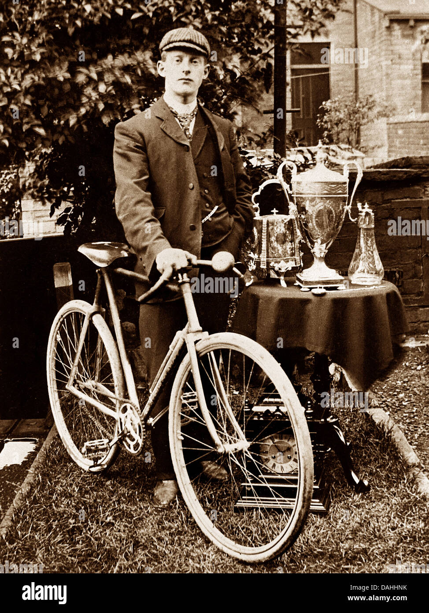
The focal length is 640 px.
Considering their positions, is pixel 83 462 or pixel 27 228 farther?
pixel 27 228

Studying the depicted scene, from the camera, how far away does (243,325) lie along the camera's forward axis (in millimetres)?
3244

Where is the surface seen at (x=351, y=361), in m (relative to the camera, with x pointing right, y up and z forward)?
(0.64, -0.26, 2.99)

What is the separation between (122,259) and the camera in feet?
11.8

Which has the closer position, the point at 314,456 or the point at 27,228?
the point at 314,456

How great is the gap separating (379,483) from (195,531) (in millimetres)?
1077

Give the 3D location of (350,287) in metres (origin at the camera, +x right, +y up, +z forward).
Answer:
(0.67, 0.09, 3.12)

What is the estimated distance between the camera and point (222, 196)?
10.8 feet

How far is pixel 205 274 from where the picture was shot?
3475 mm

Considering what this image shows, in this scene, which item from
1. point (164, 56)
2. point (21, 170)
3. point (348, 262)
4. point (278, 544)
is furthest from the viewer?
point (348, 262)

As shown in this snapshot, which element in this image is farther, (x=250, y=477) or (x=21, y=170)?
(x=21, y=170)

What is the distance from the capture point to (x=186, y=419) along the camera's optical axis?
10.2ft

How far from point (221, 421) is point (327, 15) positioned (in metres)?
2.83

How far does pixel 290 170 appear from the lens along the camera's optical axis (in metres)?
4.52

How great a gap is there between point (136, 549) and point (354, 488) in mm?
1187

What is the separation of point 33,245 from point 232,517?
2269 mm

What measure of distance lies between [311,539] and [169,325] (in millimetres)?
1217

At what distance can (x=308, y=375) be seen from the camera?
5.01m

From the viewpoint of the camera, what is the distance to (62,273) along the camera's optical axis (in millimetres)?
4102

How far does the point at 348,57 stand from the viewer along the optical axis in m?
4.32

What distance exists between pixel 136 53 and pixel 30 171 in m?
1.27

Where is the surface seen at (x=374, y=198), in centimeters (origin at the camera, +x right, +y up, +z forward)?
(134, 91, 536)

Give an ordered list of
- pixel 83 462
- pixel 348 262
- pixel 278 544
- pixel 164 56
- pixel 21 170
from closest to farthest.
pixel 278 544
pixel 164 56
pixel 83 462
pixel 21 170
pixel 348 262
